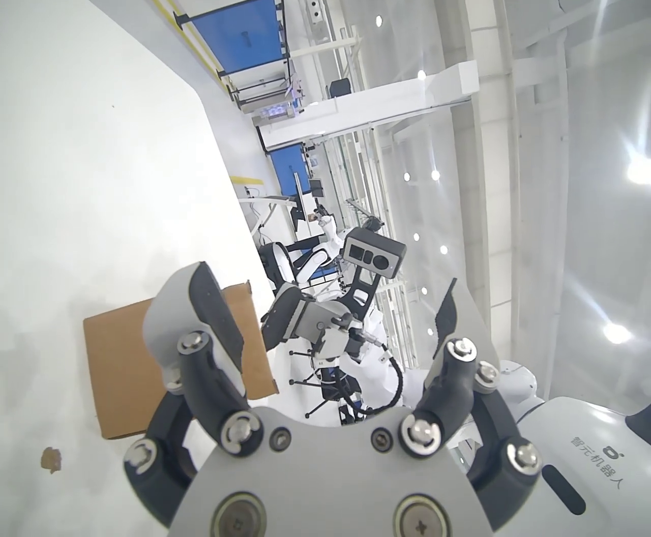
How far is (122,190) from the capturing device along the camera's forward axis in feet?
0.741

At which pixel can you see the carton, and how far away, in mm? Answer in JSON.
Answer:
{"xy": [116, 356], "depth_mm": 153}

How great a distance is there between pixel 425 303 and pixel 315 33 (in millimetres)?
6464

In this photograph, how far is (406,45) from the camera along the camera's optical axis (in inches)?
169.16

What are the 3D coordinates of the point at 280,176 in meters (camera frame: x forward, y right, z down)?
(5.410, -1.155, -2.056)

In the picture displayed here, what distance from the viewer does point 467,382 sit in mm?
67

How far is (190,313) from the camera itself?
79mm

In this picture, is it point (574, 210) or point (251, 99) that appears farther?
point (251, 99)

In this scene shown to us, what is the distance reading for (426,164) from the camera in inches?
205.05

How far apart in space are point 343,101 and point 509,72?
8.900 ft

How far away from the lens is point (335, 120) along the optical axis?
15.138 ft

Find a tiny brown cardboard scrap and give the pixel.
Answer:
(52,460)

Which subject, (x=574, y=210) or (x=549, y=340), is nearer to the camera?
(x=574, y=210)

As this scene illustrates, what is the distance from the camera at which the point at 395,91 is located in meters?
4.265

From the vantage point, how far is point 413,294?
251.20 inches

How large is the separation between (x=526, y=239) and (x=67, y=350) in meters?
5.274

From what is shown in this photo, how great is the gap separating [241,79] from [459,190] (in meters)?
4.343

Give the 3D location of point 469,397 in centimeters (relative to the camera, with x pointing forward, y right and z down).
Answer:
(6.5, 3.7, 3.5)

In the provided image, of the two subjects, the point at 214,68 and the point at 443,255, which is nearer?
the point at 214,68
